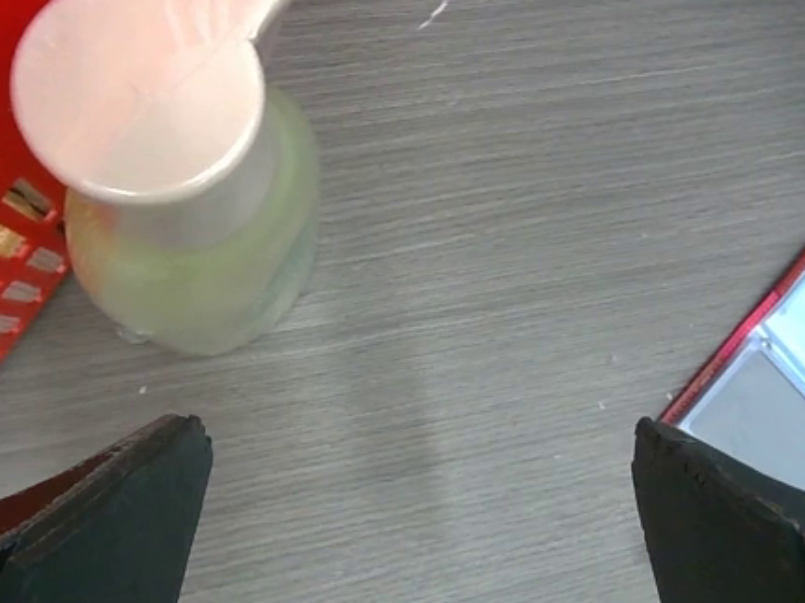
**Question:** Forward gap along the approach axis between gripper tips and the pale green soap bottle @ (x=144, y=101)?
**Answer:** 1.8 inches along the approach axis.

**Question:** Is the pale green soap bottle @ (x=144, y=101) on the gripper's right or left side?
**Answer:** My answer: left.

